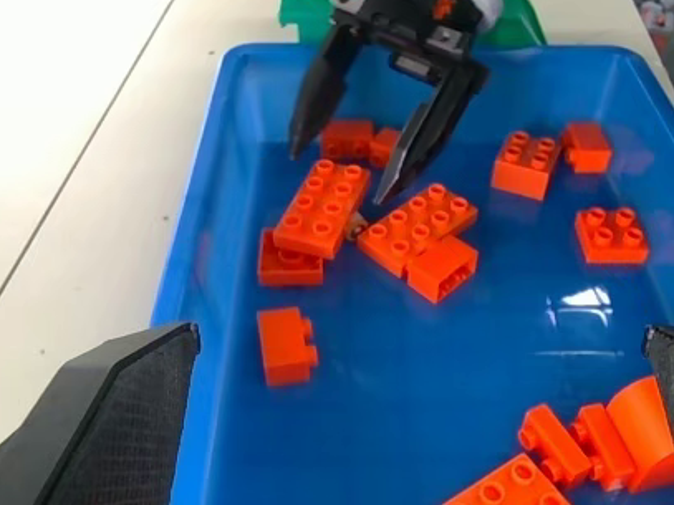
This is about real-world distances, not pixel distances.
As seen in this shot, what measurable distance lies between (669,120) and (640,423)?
161mm

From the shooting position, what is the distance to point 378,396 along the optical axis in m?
0.26

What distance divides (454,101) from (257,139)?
122 mm

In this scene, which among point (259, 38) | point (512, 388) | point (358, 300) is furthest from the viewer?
point (259, 38)

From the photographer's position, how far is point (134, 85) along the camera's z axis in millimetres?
441

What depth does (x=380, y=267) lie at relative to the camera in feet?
1.01

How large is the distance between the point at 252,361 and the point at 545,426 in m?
0.12

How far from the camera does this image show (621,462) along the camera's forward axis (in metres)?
0.22

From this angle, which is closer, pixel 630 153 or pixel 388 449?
pixel 388 449

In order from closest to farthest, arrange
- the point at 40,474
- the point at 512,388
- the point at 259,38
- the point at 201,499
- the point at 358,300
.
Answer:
the point at 40,474 → the point at 201,499 → the point at 512,388 → the point at 358,300 → the point at 259,38

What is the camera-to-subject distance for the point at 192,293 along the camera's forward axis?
245 mm

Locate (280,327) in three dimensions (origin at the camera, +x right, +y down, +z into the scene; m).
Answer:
(-0.023, 0.032, 0.268)

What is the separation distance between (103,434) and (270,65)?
31.1cm

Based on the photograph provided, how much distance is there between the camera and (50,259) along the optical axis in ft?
1.07

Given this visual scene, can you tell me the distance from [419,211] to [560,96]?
0.390 feet

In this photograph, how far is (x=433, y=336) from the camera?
0.919ft

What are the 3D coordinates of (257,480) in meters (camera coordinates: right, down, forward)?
(-0.029, 0.085, 0.235)

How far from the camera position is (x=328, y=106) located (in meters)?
0.33

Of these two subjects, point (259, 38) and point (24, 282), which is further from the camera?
point (259, 38)

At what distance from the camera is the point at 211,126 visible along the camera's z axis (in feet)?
1.00

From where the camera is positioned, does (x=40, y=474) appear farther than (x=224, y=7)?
No

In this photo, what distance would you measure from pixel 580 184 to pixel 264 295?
18.3 centimetres

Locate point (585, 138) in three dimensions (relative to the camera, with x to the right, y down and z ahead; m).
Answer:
(0.138, -0.063, 0.360)
